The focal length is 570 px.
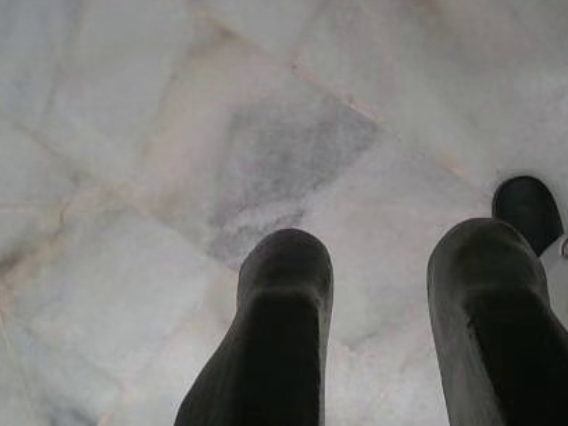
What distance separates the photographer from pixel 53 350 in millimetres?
772

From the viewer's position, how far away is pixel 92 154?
723 millimetres

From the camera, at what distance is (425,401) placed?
25.18 inches

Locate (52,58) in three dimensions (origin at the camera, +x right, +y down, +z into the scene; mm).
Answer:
(-280, -187, 725)

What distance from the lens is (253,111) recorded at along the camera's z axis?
0.659 metres

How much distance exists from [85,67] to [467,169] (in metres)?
0.467

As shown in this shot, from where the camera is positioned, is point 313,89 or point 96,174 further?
point 96,174

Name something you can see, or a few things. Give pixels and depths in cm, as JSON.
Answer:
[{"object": "marble floor", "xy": [100, 68], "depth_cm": 70.7}]

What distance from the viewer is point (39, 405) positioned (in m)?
0.789

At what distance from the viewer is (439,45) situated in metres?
0.600

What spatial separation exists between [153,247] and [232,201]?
119mm

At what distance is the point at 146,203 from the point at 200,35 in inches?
8.21

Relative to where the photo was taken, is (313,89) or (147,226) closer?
(313,89)

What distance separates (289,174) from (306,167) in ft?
0.069

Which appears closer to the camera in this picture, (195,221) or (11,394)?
(195,221)

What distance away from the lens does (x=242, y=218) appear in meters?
0.676

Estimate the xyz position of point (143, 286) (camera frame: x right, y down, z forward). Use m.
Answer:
(-0.173, 0.092, 0.723)

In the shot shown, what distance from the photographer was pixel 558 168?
0.579 m
